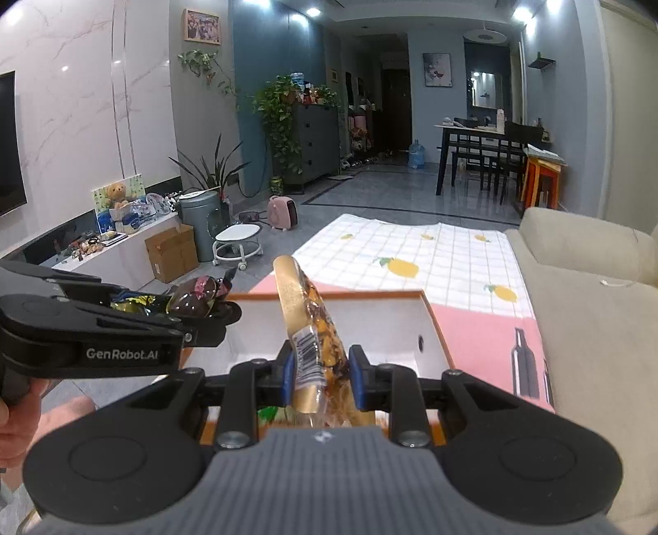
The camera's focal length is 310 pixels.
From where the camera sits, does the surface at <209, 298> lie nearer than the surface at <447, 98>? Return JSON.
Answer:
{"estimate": true}
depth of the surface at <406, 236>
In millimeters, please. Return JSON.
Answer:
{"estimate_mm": 866}
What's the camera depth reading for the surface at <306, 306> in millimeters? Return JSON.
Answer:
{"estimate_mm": 136}
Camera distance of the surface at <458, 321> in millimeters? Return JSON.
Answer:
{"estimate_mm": 514}
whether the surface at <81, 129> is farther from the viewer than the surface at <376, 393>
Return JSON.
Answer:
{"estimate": true}
